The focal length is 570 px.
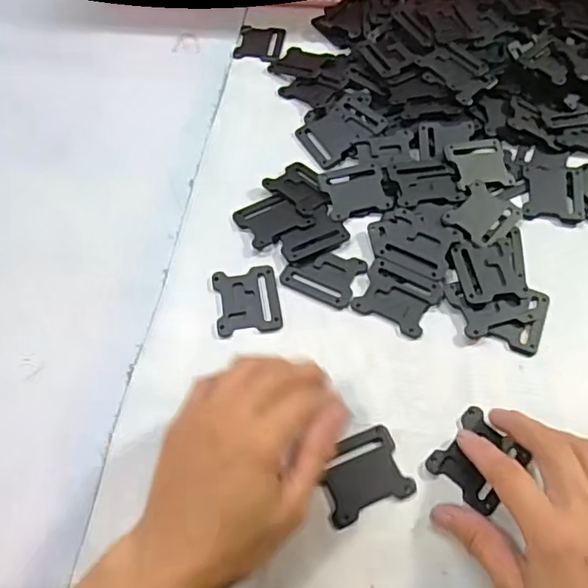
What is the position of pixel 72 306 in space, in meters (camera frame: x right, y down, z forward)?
(-0.154, 0.008, 0.395)

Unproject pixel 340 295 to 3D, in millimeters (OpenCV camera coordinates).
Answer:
(32, 1, 396)

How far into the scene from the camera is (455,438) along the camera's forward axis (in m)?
0.336

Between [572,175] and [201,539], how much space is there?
38.1cm

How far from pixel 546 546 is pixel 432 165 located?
0.950 feet

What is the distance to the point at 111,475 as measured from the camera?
33.3cm

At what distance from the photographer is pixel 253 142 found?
481 millimetres

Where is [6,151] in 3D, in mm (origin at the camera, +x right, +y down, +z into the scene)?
(-243, -120, 482)

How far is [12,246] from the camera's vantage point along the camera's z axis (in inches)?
16.79

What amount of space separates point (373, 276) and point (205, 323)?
122 mm

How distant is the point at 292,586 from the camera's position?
303 millimetres

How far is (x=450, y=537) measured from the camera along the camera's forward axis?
0.312 meters

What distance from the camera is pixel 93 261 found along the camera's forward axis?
414 mm

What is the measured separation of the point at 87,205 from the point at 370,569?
12.81 inches

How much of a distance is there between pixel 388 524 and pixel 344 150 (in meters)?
0.288

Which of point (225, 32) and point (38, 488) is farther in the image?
point (225, 32)

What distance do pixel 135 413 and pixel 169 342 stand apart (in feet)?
0.169

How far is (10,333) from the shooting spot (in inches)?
15.09

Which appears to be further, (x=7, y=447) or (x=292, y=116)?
(x=292, y=116)

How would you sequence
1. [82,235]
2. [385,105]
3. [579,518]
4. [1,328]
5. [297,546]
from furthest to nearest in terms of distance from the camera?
[385,105] > [82,235] > [1,328] > [297,546] > [579,518]

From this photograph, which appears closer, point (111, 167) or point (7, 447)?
point (7, 447)

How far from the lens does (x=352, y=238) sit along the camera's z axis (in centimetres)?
42.0

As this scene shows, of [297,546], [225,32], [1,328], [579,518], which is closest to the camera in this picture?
[579,518]
